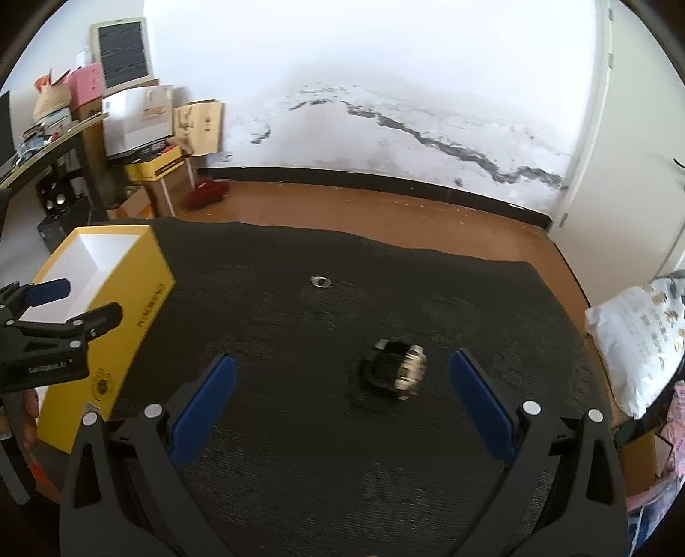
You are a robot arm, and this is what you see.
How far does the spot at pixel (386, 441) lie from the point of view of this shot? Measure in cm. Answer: approximately 22.4 cm
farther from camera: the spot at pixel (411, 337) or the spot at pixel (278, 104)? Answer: the spot at pixel (278, 104)
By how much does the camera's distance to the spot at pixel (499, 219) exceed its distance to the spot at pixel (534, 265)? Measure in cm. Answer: approximately 28.8 cm
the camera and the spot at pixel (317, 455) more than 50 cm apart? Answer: no
